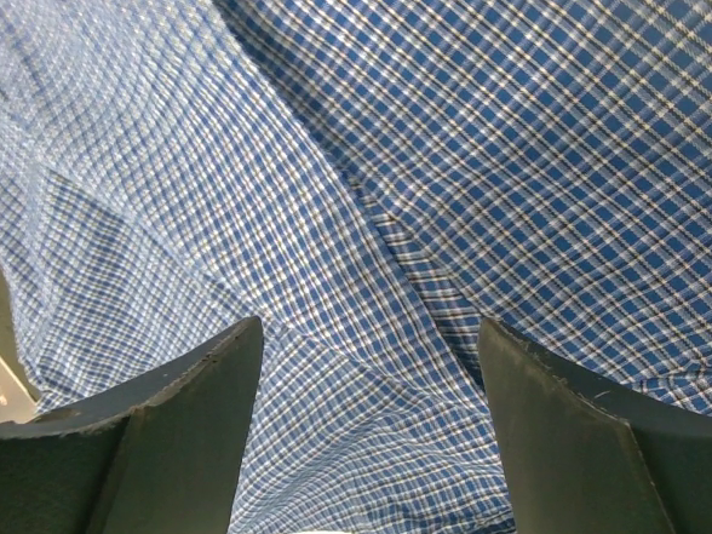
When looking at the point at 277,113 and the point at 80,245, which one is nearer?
the point at 277,113

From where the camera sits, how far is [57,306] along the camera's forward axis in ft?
1.012

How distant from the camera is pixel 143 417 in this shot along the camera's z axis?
0.075 meters

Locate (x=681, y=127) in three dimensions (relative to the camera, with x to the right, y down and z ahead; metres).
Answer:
(0.085, -0.037, 0.120)

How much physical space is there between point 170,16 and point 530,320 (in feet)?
0.591

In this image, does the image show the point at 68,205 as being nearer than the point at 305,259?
No

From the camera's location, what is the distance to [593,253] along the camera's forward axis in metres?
0.139

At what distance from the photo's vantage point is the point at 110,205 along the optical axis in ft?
0.865

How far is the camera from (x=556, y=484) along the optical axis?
3.35 inches

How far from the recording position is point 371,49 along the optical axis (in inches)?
6.08

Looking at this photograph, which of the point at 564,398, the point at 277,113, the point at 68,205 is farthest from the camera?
the point at 68,205

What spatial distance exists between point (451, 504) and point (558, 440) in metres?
0.155

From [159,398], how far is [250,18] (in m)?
0.143

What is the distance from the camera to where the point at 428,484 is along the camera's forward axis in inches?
8.80

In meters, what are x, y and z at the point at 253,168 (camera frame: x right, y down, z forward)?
(-0.042, -0.041, 0.196)

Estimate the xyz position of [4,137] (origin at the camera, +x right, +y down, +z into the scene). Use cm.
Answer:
(-22.4, -8.2, 30.5)

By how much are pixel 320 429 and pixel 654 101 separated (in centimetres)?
18.5

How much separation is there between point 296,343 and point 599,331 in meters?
0.123

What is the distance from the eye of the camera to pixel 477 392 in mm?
181

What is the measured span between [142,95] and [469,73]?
0.510 ft

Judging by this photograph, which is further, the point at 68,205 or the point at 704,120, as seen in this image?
the point at 68,205

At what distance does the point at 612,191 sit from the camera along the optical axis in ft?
0.438

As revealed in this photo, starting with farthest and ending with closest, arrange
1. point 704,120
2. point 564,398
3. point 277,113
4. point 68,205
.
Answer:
point 68,205
point 277,113
point 704,120
point 564,398
